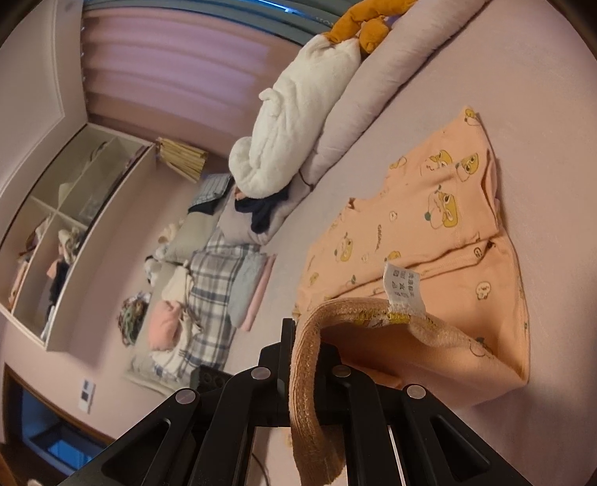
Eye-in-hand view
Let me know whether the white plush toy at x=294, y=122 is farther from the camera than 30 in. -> No.
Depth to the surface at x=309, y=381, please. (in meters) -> Around 0.068 m.
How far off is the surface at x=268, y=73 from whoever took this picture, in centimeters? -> Around 108.8 cm.
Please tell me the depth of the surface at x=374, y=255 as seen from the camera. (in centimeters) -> Around 25.6 cm.
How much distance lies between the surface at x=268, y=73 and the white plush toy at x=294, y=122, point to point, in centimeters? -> Around 87.2 cm.
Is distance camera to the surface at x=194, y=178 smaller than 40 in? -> No.
